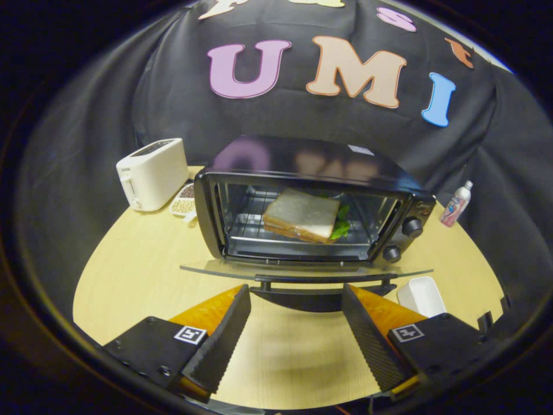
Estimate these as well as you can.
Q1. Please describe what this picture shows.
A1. A wide-angle view shows two gripper fingers in front of an open black oven on a light wooden table, with a dark curtain bearing colorful letters behind it.

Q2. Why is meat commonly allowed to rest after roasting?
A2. Resting helps the meat retain its juices when it is sliced.

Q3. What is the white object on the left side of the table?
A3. A toaster

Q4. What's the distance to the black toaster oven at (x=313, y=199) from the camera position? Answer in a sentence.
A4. From where the picture was taken, the black toaster oven at (x=313, y=199) is about 13.3 inches away.

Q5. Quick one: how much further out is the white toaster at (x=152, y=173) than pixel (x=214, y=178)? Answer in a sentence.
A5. Taking pixel (x=214, y=178) as the reference, the white toaster at (x=152, y=173) is farther away by 7.5 inches.

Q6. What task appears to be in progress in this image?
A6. Toasting or handling a sandwich

